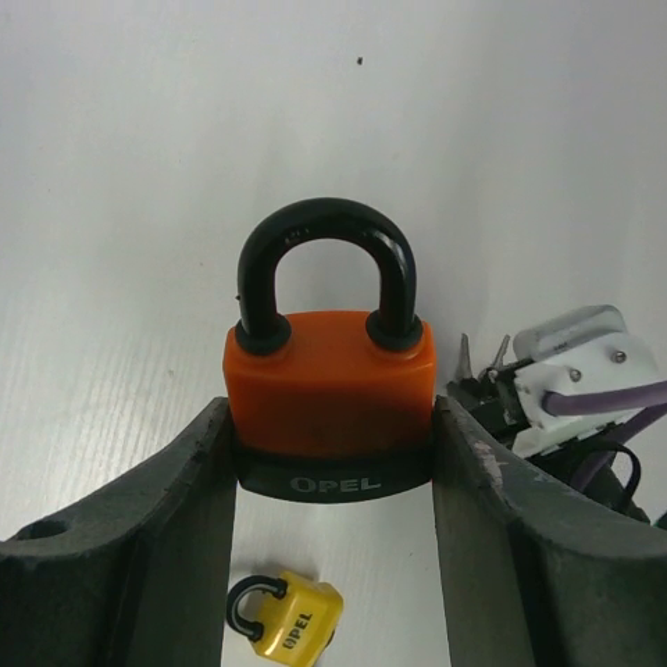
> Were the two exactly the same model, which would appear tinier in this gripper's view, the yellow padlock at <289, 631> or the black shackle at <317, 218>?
the yellow padlock
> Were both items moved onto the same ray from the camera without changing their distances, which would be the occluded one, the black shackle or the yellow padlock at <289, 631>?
the yellow padlock
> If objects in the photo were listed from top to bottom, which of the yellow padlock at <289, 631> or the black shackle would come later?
the yellow padlock
